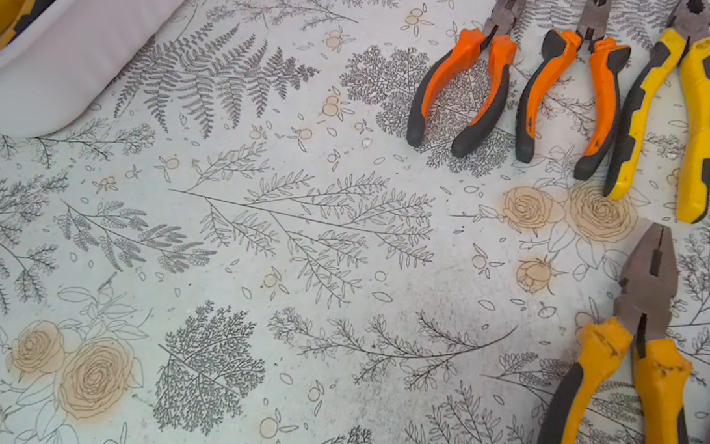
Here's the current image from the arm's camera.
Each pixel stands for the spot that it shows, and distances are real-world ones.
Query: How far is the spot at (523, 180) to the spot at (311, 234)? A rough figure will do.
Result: 0.13 m.
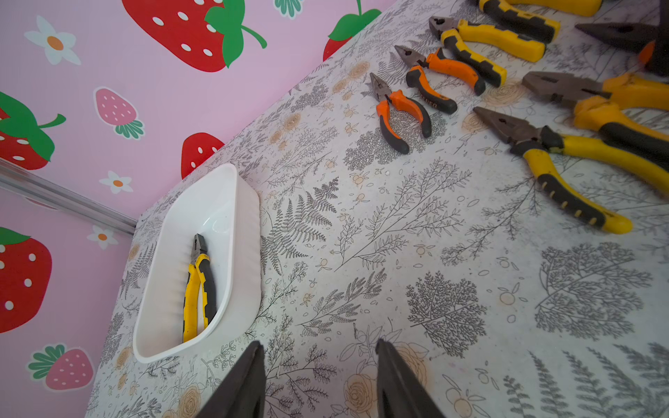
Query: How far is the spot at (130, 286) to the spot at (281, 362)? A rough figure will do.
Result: 0.43 m.
